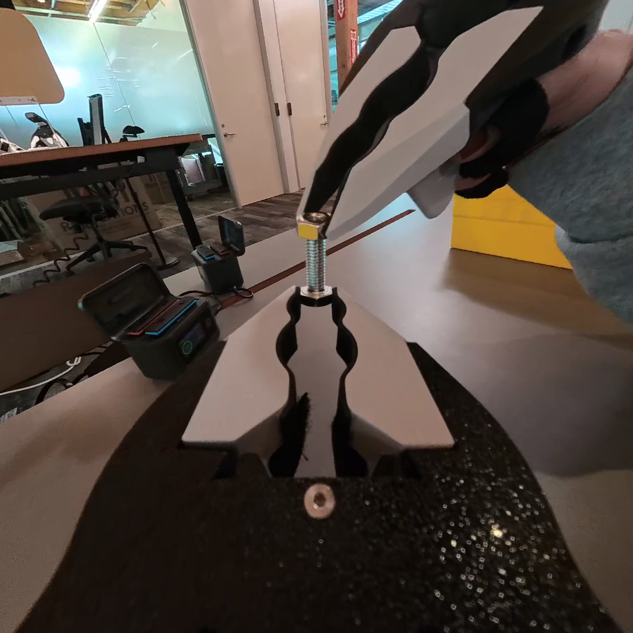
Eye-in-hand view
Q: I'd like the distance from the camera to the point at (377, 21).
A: about 4.331 m
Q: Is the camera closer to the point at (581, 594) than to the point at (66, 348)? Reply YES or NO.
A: YES
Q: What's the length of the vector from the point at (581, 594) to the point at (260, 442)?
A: about 0.063 m
